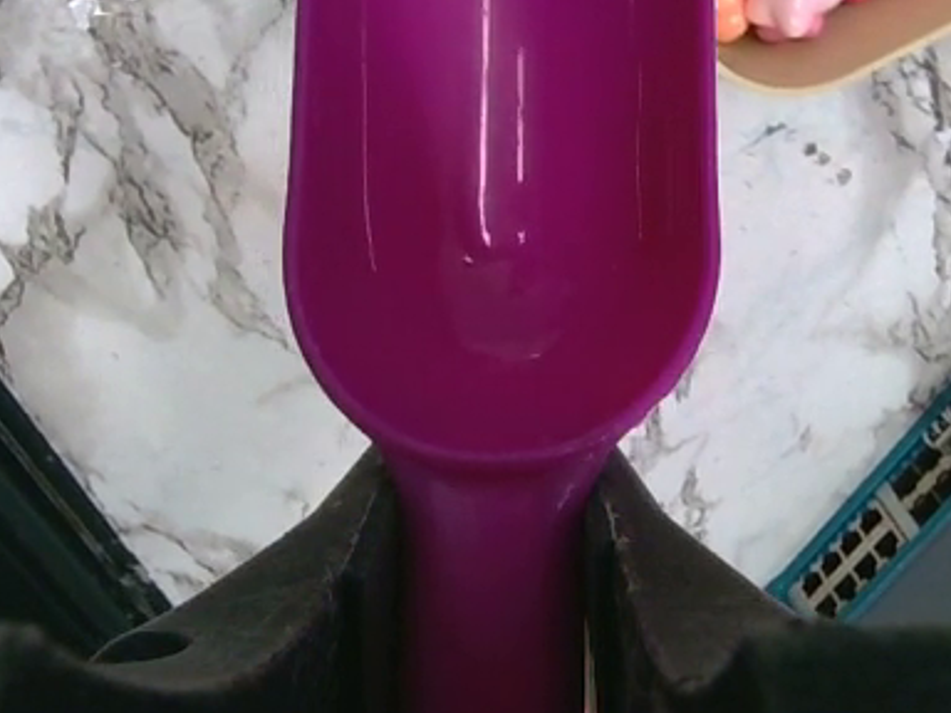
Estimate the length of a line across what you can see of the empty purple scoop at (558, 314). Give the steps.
True span: about 5.4 cm
Edge pixels: (290, 314), (709, 314)
Span in pixels = 709 - 290 = 419 px
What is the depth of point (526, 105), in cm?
14.9
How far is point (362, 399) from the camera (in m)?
0.120
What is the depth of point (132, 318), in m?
0.290
